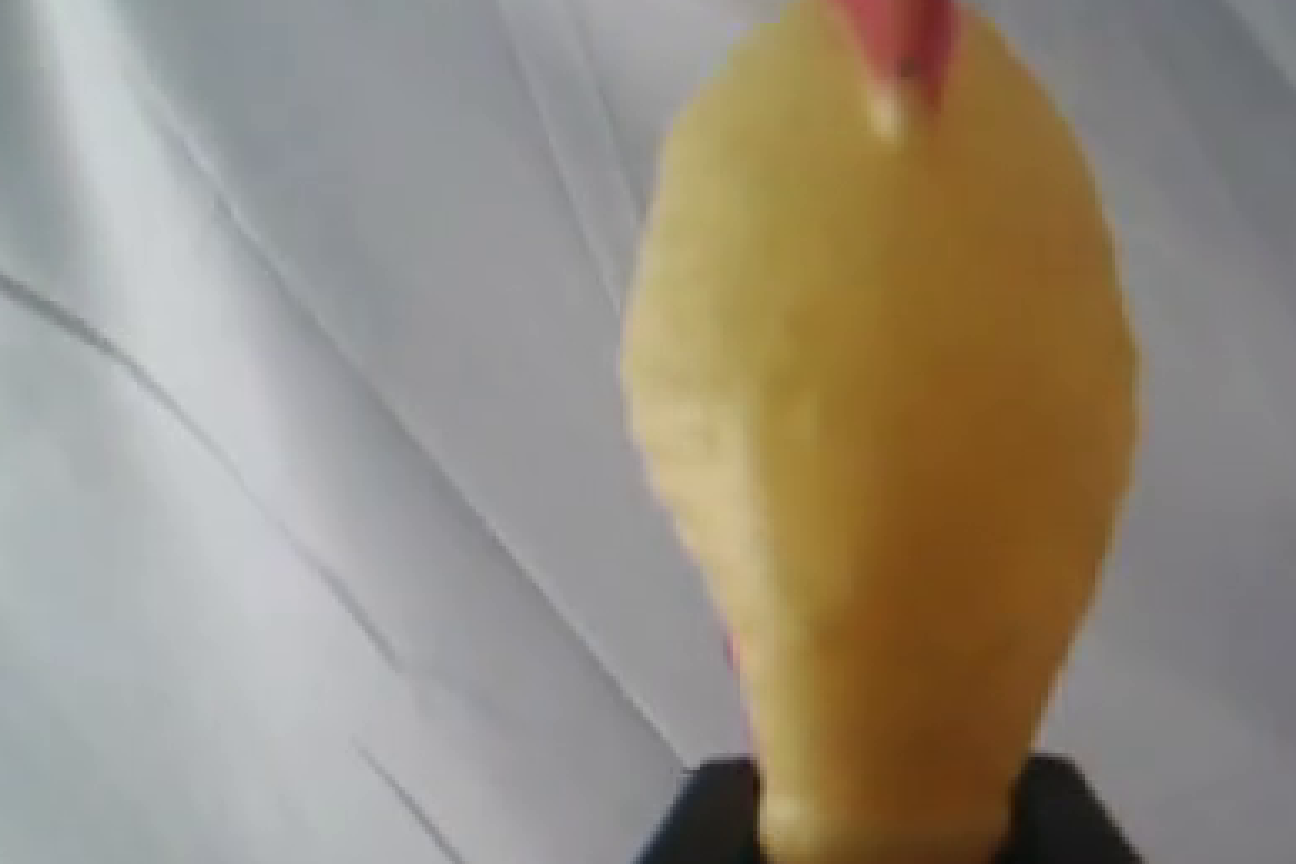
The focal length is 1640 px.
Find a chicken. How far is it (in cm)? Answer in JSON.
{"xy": [882, 363], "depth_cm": 9.6}
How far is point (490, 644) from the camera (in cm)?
57.1
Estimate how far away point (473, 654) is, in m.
0.574
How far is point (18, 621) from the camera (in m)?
0.622
